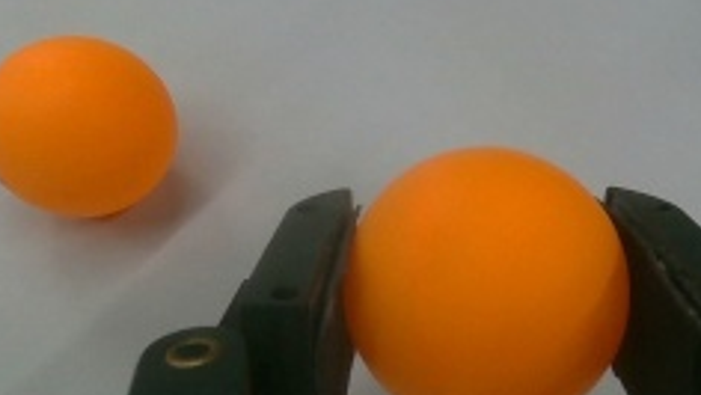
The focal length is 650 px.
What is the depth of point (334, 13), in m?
0.206
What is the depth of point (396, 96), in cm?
19.0
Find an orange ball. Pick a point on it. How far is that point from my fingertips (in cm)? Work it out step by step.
Where the fingertips would meet: pixel (471, 244), depth ≈ 11.4 cm
Orange ball: pixel (488, 280), depth ≈ 6.8 cm
Forward = object depth − fingertip depth = 6.8 − 11.4 = -4.6 cm
Right of the fingertips ≈ -0.2 cm
Down from the fingertips ≈ 0.1 cm
Total distance = √(forward² + right² + down²) = √((-4.6)² + (-0.2)² + 0.1²) = 4.6 cm
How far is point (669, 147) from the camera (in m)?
0.193
